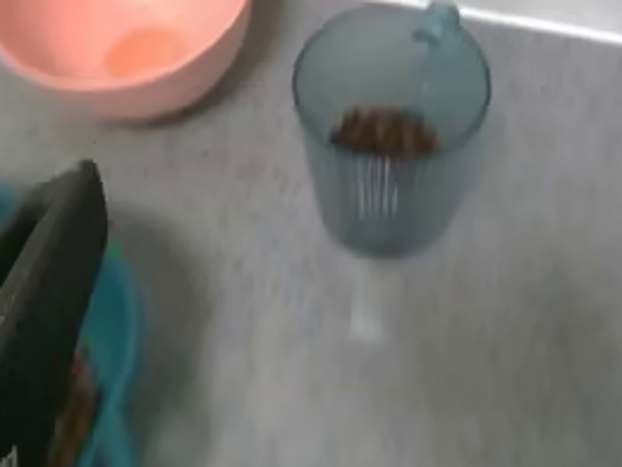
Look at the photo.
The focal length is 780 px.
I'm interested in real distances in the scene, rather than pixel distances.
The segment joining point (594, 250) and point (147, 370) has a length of 239 mm.
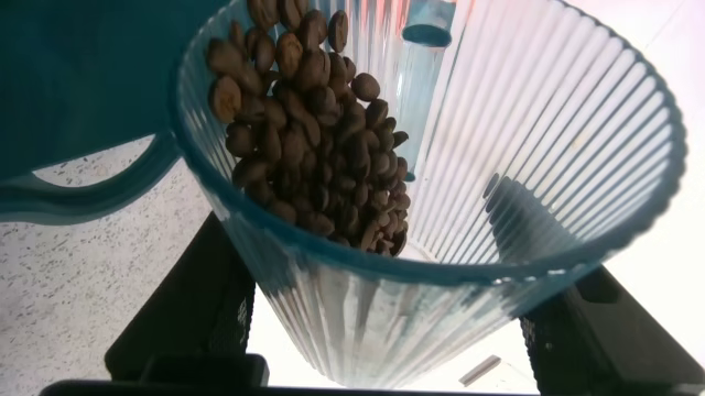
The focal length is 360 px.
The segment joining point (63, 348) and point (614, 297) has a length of 351 mm.
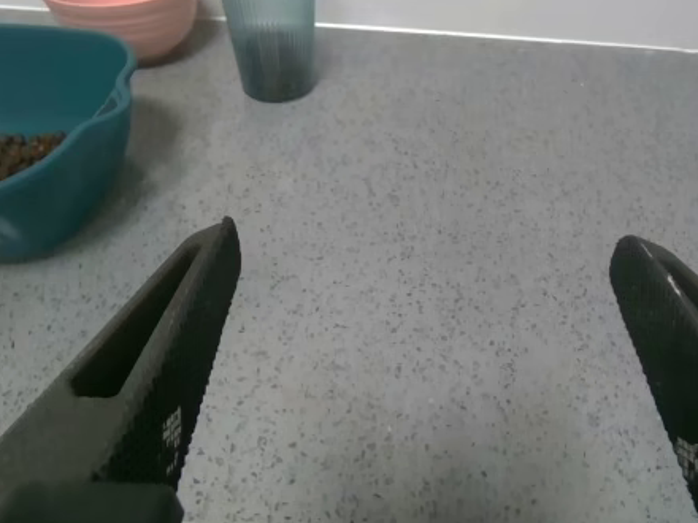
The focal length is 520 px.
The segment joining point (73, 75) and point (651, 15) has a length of 602 mm.
